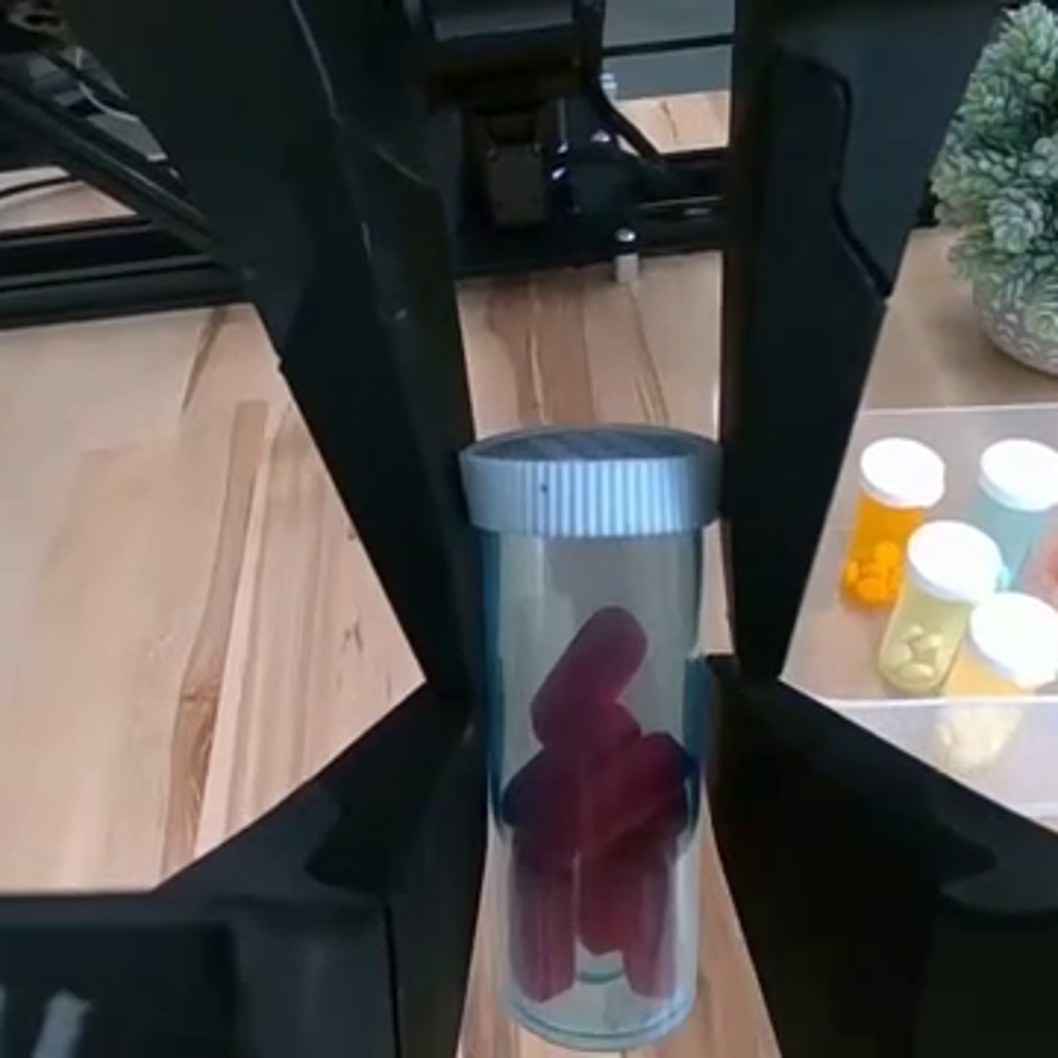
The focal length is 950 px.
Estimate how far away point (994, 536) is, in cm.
30.6
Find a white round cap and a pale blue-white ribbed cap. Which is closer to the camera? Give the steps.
White round cap: at (1024, 474), depth ≈ 30.3 cm
Pale blue-white ribbed cap: at (589, 483), depth ≈ 8.6 cm
Compare the depths: 8.6 < 30.3
Closer to the camera: pale blue-white ribbed cap
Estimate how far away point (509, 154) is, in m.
0.470
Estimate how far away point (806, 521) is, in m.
0.090
